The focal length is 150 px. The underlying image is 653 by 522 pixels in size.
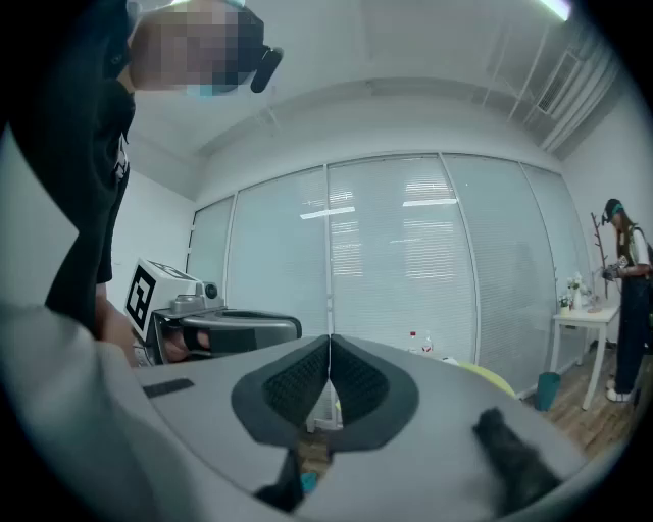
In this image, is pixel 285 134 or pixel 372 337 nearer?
pixel 372 337

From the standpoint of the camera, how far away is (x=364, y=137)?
1380mm

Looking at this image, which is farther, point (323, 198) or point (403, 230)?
point (323, 198)

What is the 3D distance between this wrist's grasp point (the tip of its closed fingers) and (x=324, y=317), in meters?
1.104

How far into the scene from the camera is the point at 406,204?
1.138 m

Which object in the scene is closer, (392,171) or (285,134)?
(392,171)

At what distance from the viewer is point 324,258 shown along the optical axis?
48.27 inches

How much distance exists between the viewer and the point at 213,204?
1825 millimetres

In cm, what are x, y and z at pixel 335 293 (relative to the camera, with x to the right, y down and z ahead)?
(5.4, 26.0, 116.7)

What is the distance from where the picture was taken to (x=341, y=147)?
1.422 metres

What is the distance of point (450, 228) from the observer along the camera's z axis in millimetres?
1005

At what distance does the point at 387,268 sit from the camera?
1.096m

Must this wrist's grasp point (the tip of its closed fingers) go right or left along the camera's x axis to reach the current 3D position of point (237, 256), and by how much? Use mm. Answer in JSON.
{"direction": "left", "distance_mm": 953}

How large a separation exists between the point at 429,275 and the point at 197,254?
103.52 inches

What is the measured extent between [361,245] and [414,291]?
525 millimetres

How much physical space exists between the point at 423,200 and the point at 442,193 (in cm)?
19.6

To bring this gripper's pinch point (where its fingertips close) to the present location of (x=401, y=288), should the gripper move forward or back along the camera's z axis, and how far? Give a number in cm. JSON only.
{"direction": "forward", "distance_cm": 93.7}

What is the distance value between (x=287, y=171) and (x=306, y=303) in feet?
4.502

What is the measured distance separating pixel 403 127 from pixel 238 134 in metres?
2.539

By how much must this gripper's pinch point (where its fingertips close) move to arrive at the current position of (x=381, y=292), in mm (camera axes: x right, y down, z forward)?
(395, 186, 972)

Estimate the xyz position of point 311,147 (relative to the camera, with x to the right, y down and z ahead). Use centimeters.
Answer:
(-18.8, -128.7, 152.6)

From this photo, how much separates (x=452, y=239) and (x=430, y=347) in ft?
2.635

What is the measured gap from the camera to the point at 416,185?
3.749 ft

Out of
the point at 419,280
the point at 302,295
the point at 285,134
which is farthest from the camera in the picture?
the point at 285,134

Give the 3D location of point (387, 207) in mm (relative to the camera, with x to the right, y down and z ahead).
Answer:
(484, -428, 1178)

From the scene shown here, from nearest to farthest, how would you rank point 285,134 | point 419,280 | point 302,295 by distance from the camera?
point 419,280 → point 302,295 → point 285,134

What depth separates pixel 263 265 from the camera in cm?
137.2
